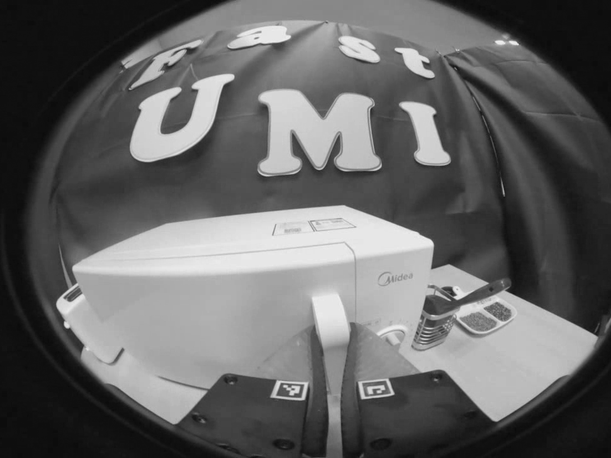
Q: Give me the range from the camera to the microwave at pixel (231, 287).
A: Roughly 13.0 centimeters.
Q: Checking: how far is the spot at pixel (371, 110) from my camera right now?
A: Roughly 53.0 centimeters.
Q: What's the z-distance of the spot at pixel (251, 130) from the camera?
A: Roughly 48.1 centimeters.
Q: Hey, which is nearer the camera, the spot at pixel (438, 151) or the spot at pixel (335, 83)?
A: The spot at pixel (335, 83).
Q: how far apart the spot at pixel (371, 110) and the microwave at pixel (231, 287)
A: Roughly 67.7 centimeters.
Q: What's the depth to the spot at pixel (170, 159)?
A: Roughly 44.2 centimeters.
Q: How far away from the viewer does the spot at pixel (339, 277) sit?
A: Roughly 13.6 centimeters.
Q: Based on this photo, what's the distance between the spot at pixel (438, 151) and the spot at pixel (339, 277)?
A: Roughly 73.9 centimeters.
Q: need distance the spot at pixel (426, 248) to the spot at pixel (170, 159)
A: Roughly 61.0 centimeters.
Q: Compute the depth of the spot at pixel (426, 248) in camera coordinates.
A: Roughly 14.1 centimeters.
